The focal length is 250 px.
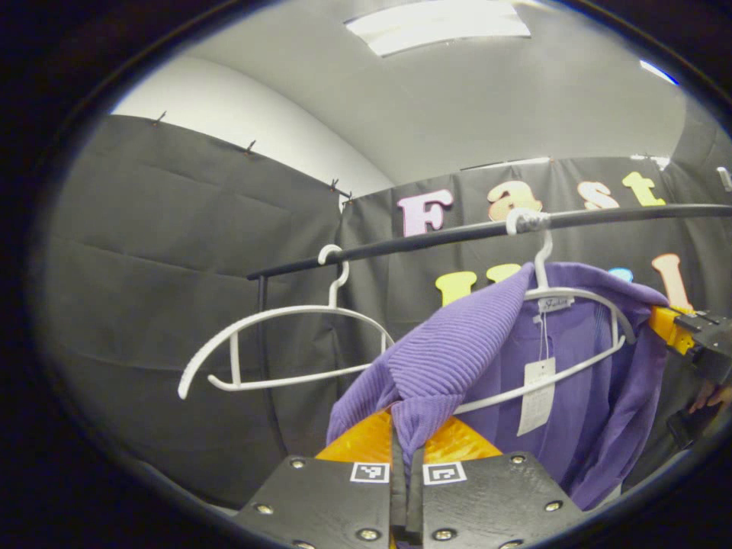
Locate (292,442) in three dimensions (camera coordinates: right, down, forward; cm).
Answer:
(-36.4, 82.8, 79.4)

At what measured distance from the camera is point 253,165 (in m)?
1.065

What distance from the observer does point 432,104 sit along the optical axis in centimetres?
173.1

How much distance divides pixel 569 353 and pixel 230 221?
116.4cm

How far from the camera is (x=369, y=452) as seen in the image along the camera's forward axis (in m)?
0.077

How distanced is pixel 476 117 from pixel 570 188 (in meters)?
1.675

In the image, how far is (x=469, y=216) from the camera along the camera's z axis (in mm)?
987

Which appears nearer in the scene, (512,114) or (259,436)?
(259,436)

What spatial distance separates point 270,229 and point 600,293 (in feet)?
3.887

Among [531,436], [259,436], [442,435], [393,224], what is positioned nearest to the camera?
[442,435]

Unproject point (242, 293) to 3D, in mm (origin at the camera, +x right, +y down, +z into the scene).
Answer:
(-509, 84, 908)

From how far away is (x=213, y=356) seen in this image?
743 mm

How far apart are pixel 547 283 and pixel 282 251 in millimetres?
1090

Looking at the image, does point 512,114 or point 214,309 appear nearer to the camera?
point 214,309

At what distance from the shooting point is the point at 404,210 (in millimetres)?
1213

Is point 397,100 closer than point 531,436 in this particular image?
No

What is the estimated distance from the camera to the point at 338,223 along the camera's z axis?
1.454 meters

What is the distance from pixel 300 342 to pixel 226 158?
1.076m

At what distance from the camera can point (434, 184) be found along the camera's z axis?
1185 mm

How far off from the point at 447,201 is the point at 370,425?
116.6 centimetres

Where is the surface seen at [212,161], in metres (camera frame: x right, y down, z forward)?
(-0.766, -0.603, 0.874)

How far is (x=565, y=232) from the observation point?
0.665 meters

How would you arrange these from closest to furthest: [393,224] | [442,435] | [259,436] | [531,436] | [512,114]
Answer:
[442,435] → [531,436] → [259,436] → [393,224] → [512,114]
